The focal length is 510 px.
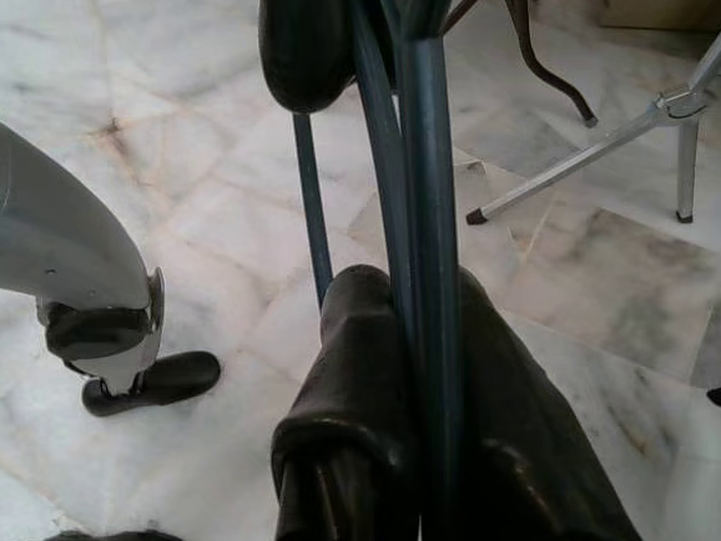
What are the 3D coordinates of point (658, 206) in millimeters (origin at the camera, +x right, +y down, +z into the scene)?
(604, -130, 1027)

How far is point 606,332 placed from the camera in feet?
2.923

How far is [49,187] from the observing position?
0.947 feet

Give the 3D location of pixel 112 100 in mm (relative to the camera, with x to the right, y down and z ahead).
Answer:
(-489, -336, 967)

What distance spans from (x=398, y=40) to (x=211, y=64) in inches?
43.83

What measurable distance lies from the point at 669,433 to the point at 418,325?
95.2 cm

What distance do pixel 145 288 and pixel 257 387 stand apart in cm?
36.7

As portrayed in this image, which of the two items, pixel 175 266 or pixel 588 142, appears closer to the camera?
pixel 175 266

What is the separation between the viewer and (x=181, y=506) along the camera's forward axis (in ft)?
2.140

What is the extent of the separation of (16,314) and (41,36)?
0.643 meters

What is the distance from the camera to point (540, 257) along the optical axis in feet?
3.072

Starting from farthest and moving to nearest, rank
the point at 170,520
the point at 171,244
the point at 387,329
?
1. the point at 171,244
2. the point at 170,520
3. the point at 387,329

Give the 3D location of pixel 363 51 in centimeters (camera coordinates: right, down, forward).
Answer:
(0.1, -3.8, 8.7)

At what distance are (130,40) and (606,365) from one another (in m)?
1.137

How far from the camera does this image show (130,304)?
399mm

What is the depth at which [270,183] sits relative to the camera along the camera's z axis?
924 mm

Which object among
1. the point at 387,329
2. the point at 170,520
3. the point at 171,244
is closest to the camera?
the point at 387,329

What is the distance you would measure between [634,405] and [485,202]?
0.434 metres

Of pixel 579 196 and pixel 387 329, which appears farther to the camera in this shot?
pixel 579 196

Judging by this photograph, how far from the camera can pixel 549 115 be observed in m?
1.106

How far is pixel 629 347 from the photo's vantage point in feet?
2.906

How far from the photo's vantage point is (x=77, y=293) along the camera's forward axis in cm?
34.9

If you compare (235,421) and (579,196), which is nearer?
(235,421)
